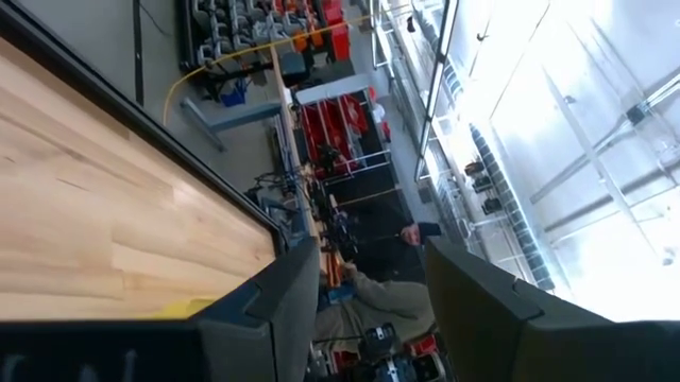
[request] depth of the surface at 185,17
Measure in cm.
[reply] 310.7 centimeters.
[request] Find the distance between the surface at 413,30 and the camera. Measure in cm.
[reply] 473.1 centimeters.
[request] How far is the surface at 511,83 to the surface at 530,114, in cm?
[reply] 42.4 centimeters.
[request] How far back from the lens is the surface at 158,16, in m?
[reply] 2.762 meters.
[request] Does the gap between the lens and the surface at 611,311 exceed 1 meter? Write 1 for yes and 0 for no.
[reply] 1
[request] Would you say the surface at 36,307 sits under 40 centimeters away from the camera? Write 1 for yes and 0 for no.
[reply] 1
